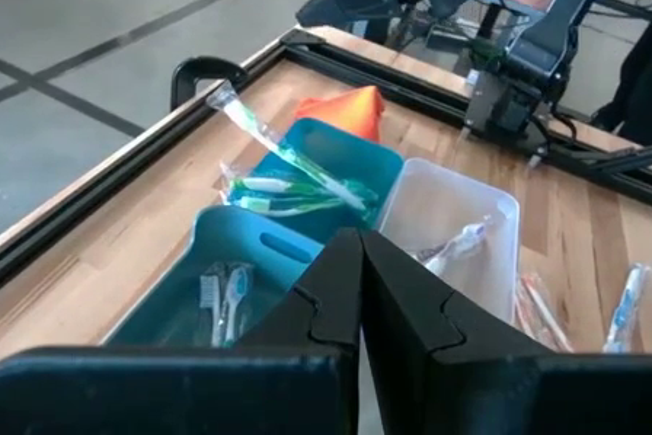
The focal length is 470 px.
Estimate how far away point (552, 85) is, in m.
0.632
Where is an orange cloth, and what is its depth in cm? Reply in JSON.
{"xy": [351, 109], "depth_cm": 57.9}
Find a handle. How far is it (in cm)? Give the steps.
Pixel: (203, 69)
Edge pixels: (172, 87), (238, 64)
Apparent size = √((238 - 172)² + (87 - 64)²) = 70 px
Real size ≈ 9.4 cm
Depth = focal length × real size / apparent size = 470 × 9.4 / 70 = 63.1 cm
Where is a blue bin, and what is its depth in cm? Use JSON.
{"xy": [235, 236], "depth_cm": 39.8}
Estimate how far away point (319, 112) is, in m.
0.594
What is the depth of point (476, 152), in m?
0.678
